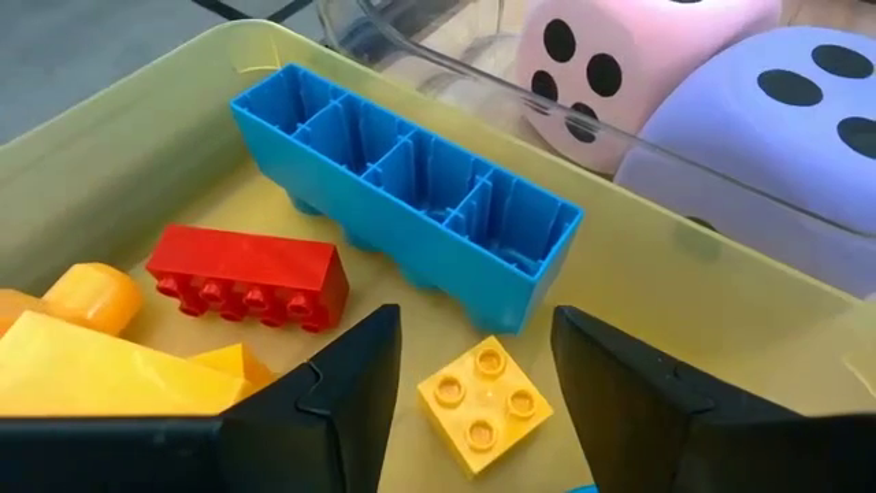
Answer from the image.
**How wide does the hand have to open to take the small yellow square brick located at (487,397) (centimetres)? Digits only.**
3.2

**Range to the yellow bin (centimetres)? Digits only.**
16.5

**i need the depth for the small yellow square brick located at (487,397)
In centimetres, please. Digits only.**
14.1

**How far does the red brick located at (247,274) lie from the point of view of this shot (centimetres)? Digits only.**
14.9

